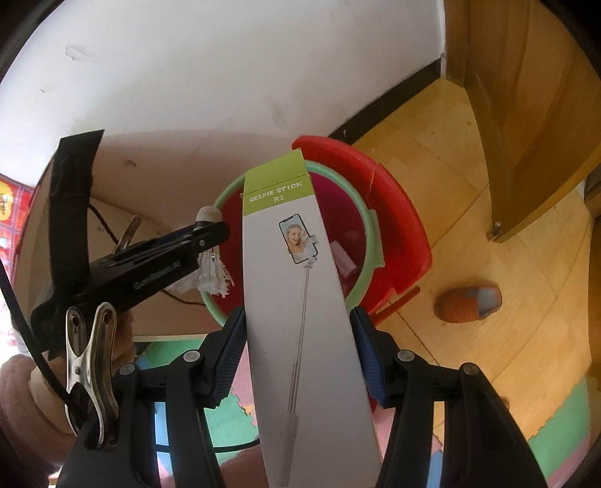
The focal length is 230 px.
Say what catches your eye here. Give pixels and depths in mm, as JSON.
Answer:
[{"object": "selfie-stick box", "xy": [296, 300], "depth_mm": 106}]

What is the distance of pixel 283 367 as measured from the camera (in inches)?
3.45

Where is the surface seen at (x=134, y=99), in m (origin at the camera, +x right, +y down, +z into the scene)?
(-0.330, -0.301, 0.290)

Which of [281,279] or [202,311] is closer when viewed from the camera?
[281,279]

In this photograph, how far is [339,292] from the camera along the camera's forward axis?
104mm

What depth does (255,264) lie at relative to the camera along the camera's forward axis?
0.406 feet

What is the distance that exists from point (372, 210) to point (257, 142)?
45.3cm

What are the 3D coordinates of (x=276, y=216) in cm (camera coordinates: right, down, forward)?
(-1.5, -2.1, 13.6)

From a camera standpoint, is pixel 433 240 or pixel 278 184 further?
pixel 433 240

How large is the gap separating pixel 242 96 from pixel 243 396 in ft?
3.17

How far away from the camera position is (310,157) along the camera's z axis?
322 mm

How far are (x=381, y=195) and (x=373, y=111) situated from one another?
0.66m

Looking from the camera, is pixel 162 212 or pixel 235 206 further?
pixel 162 212

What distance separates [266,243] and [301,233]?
0.068 ft

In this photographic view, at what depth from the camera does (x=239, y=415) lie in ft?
2.37

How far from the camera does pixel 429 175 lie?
0.66m

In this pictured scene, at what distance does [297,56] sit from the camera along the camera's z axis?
420mm

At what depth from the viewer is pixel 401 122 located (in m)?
0.74
